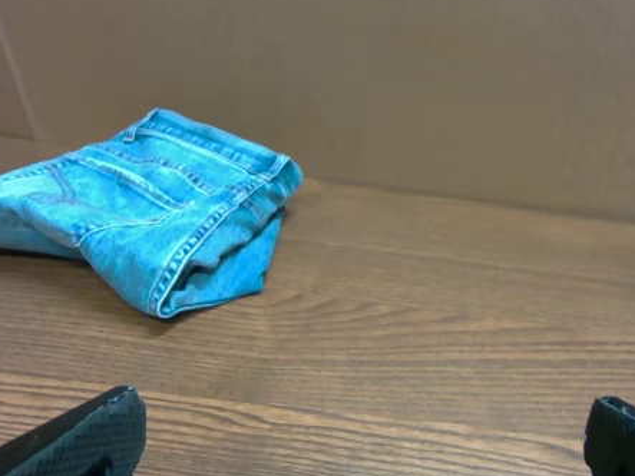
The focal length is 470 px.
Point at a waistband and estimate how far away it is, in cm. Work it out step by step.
Position in the image: (247, 154)
Opposite edges: (136, 123), (287, 160)
Span in pixels = sqrt((287 - 136)**2 + (160 - 123)**2) = 155 px
Real span ~ 16.1 cm
Depth = focal length * real span / span in pixels = 470 * 16.1 / 155 = 48.8 cm
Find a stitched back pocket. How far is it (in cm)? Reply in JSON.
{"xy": [69, 197], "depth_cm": 36.6}
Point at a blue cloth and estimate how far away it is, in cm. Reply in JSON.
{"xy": [155, 204], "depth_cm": 39.9}
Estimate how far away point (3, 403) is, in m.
0.270
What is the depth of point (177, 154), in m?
0.454
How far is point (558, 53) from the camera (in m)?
0.523
